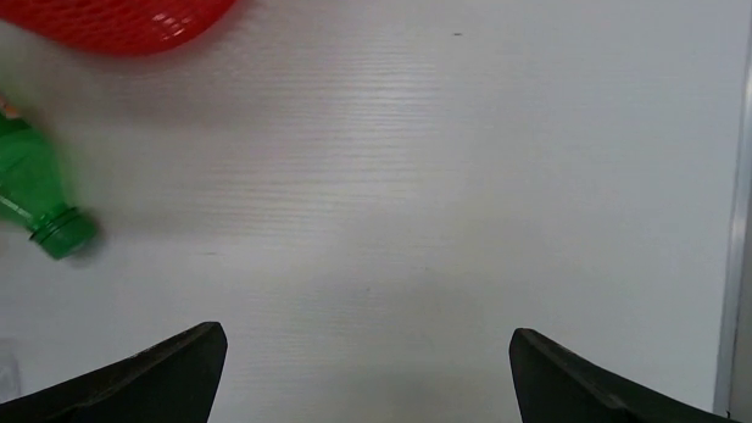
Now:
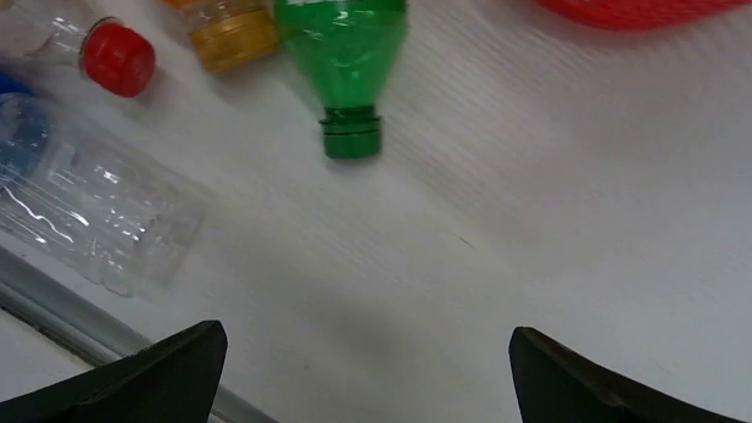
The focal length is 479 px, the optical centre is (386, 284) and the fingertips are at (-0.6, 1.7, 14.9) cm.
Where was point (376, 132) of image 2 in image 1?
[77, 219]
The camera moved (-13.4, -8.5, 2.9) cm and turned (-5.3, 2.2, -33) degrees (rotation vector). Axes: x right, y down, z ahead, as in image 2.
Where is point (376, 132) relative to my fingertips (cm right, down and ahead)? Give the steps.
Match in image 1: (77, 219)
Lens distortion: small
Without the rotation = (77, 219) rotated by (5.3, -2.2, 33) degrees = (144, 0)
Disparity in x = 144 − 376 = -232 px
Pixels from centre = 144 − 386 = -242 px
Depth = (focal length × move right − pixels from centre × move ahead) ÷ disparity = (479 × (-13.4) − (-242) × 2.9) ÷ (-232) = (-6418.6 − (-701.8)) ÷ (-232) = -5716.8 ÷ (-232) = 24.6 cm
Right of the camera = (x − centre x) × depth ÷ focal length = (376 − 386) × 24.6 ÷ 479 = -0.5 cm
Down from the camera = (y − centre y) × depth ÷ focal length = (132 − 284) × 24.6 ÷ 479 = -7.8 cm
From the fingertips = (right, down, depth) − fingertips = (-0.5, -7.8, 24.6) − (-0.6, 1.7, 14.9) = (0.1, -9.5, 9.7) cm
Is that point where the fingertips would close? no
